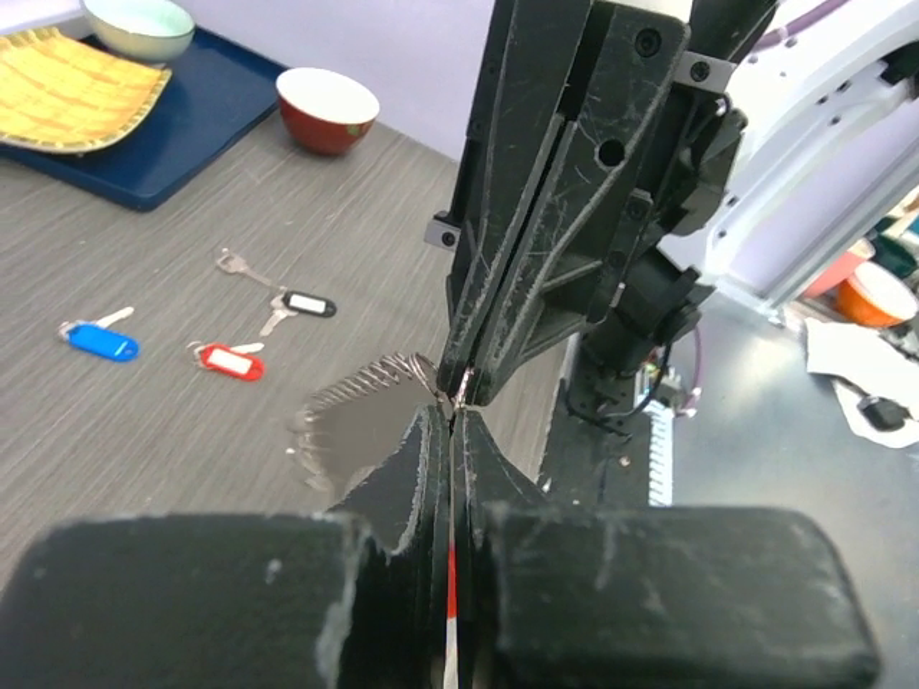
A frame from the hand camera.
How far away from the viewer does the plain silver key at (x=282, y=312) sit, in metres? 0.498 m
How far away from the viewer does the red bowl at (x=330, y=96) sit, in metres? 0.686 m
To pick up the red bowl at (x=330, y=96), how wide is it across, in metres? 0.107 m
